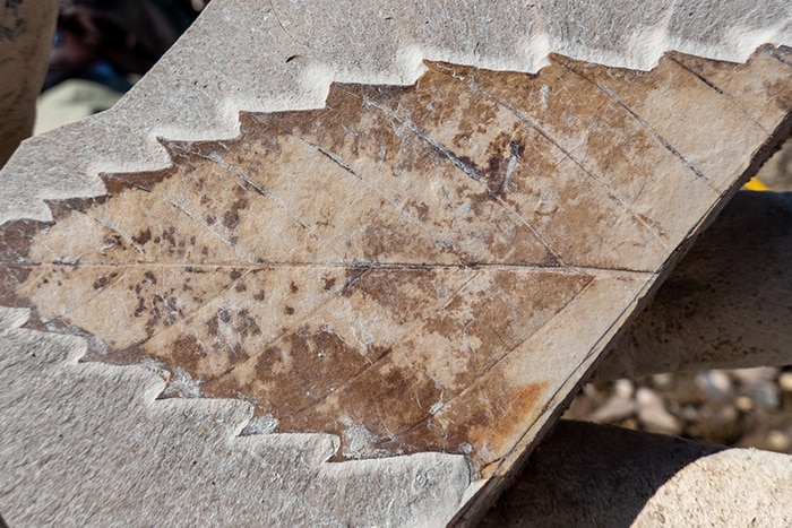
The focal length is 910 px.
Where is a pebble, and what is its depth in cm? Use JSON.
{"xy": [655, 413], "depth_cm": 57.6}
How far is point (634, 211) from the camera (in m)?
0.319
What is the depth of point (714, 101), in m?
0.316
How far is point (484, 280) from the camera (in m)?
0.321
